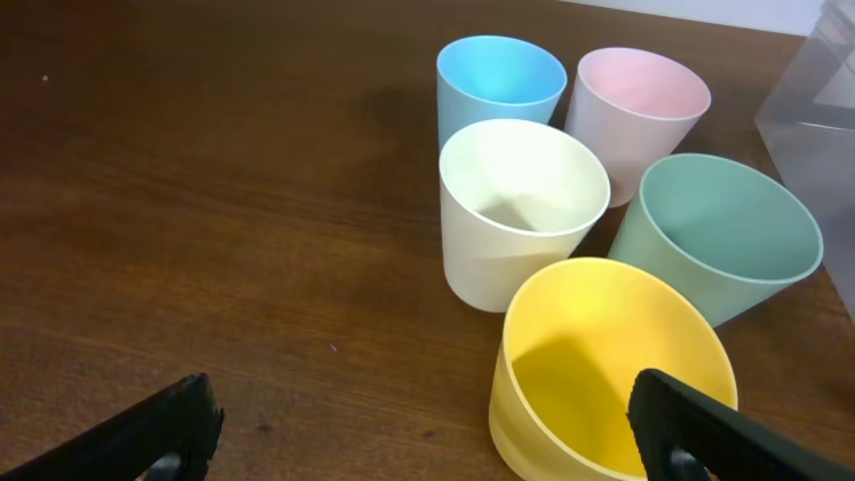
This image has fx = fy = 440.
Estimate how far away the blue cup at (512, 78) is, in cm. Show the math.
True size ≈ 7.7 cm
Edge pixels: (439, 96), (563, 67)
Size in pixels = √((563 - 439)² + (96 - 67)²) = 127 px
Depth = focal length × true size / size in pixels = 440 × 7.7 / 127 = 26.7 cm
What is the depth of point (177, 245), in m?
0.26
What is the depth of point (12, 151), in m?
0.31
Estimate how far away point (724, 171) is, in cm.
21.1
